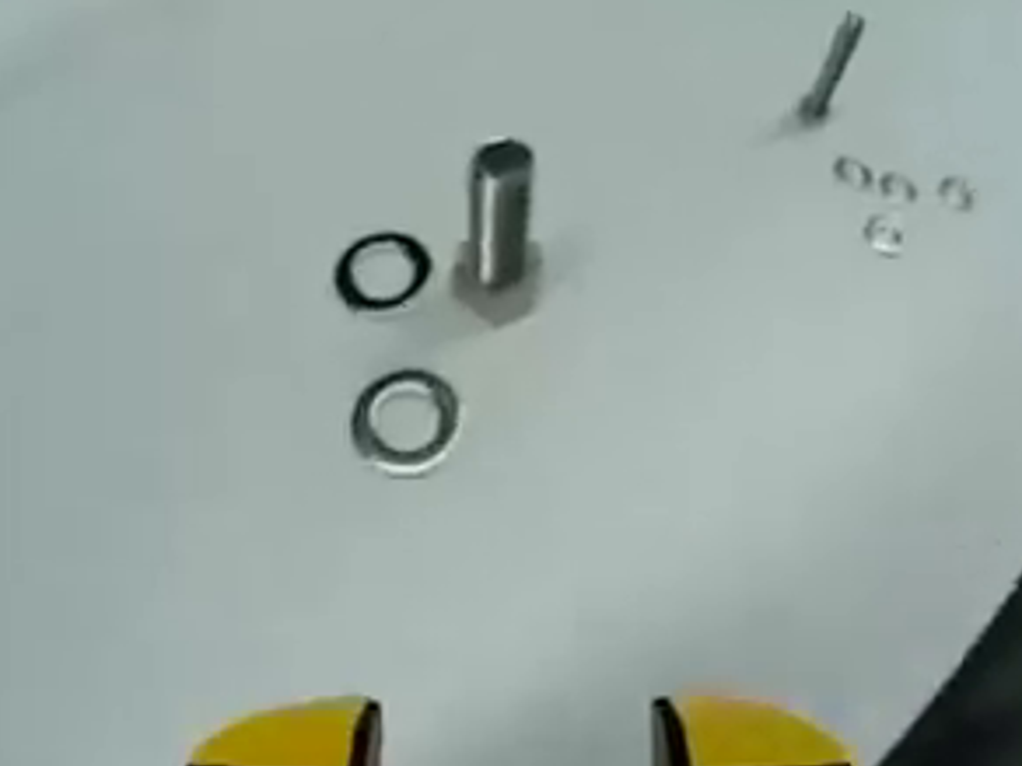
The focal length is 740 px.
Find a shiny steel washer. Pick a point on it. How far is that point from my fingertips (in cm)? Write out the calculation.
Where the fingertips would meet: pixel (491, 659), depth ~ 12.4 cm
Shiny steel washer: pixel (407, 421), depth ~ 23.9 cm
Ahead = object depth - fingertip depth = 23.9 - 12.4 = 11.5 cm
Right of the fingertips ~ -2.9 cm
Down from the fingertips ~ -3.5 cm
Total distance = sqrt(ahead**2 + right**2 + down**2) = sqrt(11.5**2 + (-2.9)**2 + (-3.5)**2) = 12.4 cm
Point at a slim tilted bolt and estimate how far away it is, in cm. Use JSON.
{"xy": [834, 64], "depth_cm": 27.7}
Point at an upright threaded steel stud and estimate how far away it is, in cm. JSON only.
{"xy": [498, 225], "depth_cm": 21.8}
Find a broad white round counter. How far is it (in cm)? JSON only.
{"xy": [40, 222], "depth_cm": 27.2}
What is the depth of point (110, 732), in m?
0.190
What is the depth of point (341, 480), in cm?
23.0
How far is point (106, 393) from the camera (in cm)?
24.0
